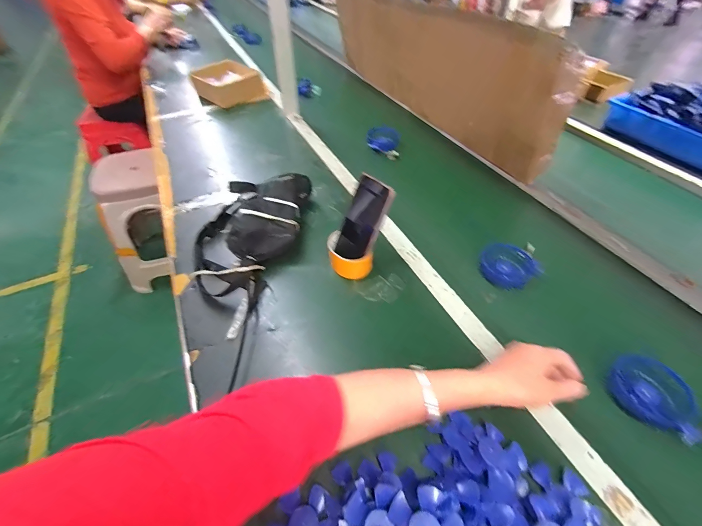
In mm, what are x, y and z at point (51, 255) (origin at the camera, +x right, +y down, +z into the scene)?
(-1388, -36, 1518)

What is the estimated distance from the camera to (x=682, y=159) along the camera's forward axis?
0.849 m

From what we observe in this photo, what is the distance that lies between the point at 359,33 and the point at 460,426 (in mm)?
1166

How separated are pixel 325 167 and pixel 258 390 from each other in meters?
0.629

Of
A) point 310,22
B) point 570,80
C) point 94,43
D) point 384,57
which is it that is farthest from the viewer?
point 310,22

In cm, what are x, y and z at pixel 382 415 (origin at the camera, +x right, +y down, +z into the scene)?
(3.2, 15.5, 33.3)

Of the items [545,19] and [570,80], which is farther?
[545,19]

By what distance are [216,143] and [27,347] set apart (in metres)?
1.050

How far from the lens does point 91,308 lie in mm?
1322

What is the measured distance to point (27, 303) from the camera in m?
1.278

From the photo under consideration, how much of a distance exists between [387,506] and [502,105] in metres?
0.788

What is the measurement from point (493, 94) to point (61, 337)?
5.374 ft

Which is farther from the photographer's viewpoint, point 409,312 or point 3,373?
point 3,373

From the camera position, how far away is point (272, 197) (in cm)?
63.0

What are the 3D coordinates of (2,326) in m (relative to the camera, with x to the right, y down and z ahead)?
(-1.307, 0.239, 1.227)

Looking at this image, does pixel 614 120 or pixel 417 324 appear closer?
pixel 417 324

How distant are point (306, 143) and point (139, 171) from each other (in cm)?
79.6

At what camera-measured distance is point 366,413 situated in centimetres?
32.7

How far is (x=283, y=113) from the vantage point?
1022mm

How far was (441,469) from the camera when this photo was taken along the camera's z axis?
37.6 centimetres

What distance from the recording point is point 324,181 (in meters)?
0.787

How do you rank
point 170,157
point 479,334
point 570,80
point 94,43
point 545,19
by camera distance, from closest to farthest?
point 479,334 < point 570,80 < point 170,157 < point 94,43 < point 545,19

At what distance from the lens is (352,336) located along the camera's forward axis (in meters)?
0.639
